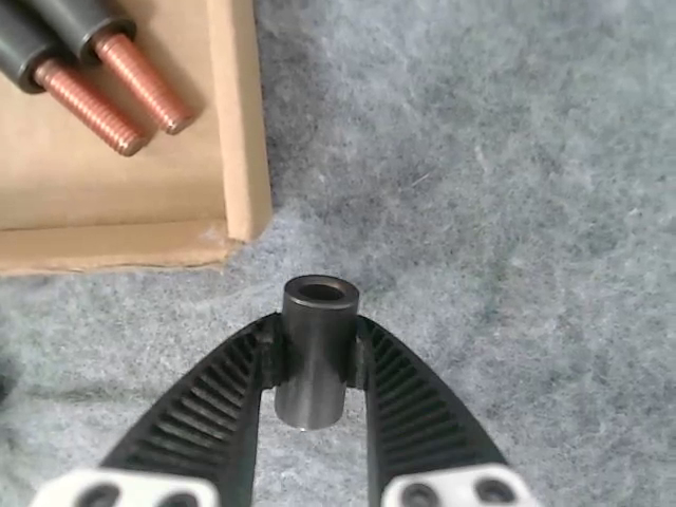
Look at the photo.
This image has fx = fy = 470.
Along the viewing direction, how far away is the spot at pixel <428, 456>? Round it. Around 3 inches.
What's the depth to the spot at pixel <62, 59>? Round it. Around 5 inches.
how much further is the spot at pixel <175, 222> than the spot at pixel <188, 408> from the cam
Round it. Around 2 inches.
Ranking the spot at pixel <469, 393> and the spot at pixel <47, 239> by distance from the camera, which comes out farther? The spot at pixel <469, 393>.
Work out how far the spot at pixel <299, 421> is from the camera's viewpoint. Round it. Around 5 inches.
